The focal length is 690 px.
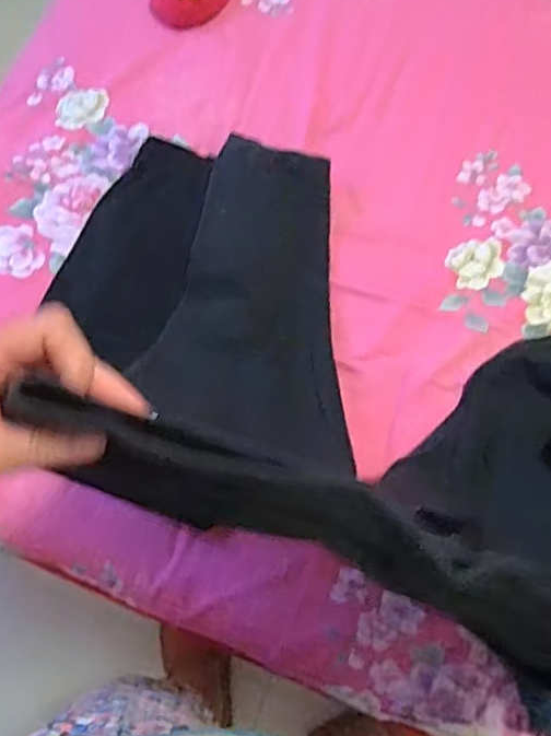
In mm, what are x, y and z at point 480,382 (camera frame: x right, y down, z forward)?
(247, 17, 836)

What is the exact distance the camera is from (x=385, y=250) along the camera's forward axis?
88.1 centimetres

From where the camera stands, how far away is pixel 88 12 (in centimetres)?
101.0

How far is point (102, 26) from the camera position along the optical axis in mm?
1004

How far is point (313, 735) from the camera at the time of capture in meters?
1.17

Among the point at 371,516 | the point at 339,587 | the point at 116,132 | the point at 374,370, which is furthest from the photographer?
the point at 116,132

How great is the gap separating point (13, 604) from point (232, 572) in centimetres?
66.1

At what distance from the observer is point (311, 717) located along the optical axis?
118.1 cm

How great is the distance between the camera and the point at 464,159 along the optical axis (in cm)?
93.6

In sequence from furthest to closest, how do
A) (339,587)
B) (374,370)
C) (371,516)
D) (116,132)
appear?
(116,132)
(374,370)
(339,587)
(371,516)

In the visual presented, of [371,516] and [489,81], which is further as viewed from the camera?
[489,81]

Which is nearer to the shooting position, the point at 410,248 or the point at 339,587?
the point at 339,587

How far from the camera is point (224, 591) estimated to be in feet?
2.52

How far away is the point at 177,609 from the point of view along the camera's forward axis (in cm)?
75.9

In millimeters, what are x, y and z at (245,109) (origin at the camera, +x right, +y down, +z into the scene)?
(-43, -366, 959)

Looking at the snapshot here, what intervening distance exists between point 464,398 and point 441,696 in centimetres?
32.2

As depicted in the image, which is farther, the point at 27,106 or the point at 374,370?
the point at 27,106

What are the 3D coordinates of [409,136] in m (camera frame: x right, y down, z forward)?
(0.185, -0.320, 0.937)

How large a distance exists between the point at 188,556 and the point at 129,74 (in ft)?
2.21

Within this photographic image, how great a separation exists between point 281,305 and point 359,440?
0.615 feet

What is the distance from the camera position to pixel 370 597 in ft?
2.44

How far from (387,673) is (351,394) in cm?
29.9

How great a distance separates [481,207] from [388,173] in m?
0.13
